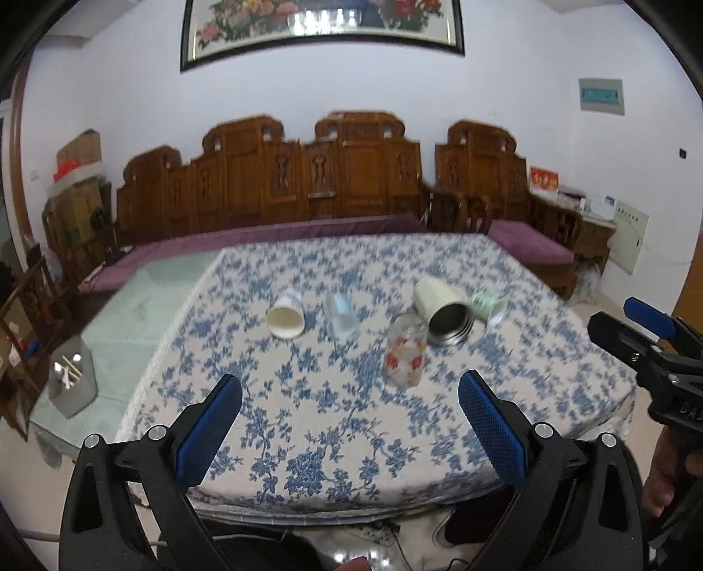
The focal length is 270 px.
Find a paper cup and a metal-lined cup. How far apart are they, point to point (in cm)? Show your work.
Paper cup: pixel (286, 316), depth ≈ 47.6 cm
Metal-lined cup: pixel (447, 302), depth ≈ 42.1 cm
Difference across the image ≈ 27.5 cm
Depth difference = 47.6 - 42.1 = 5.5 cm
Total distance = √(difference across the image² + depth difference²) = √(27.5² + 5.5²) = 28.0 cm
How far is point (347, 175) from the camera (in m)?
1.421
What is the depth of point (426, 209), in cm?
139.2
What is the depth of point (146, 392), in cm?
35.8
